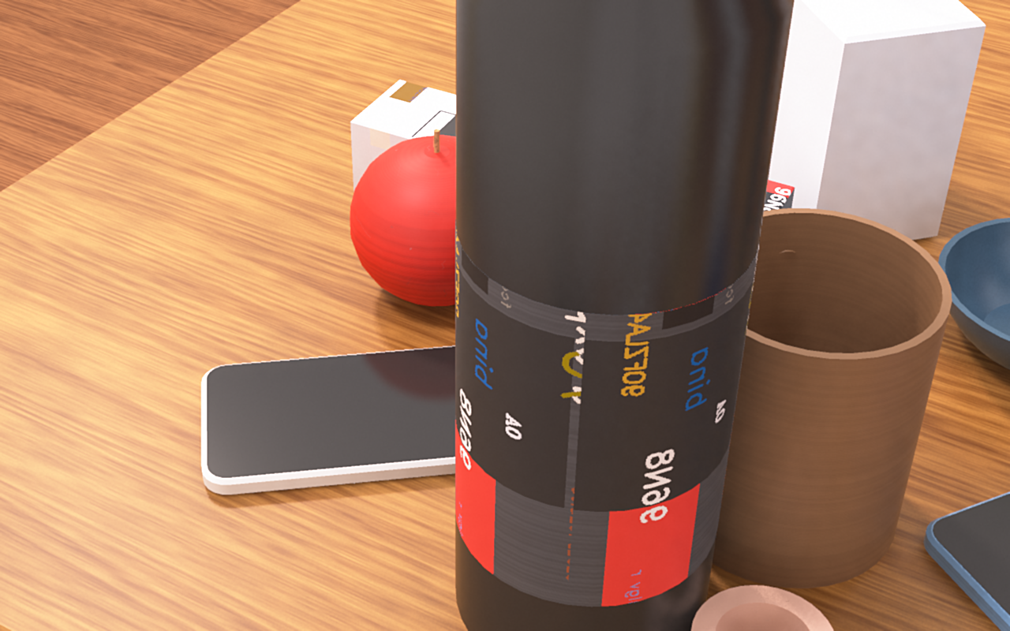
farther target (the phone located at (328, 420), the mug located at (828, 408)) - the phone
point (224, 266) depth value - 69 cm
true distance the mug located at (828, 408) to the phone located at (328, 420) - 20 cm
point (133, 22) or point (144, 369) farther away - point (133, 22)
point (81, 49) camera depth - 246 cm
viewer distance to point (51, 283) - 68 cm
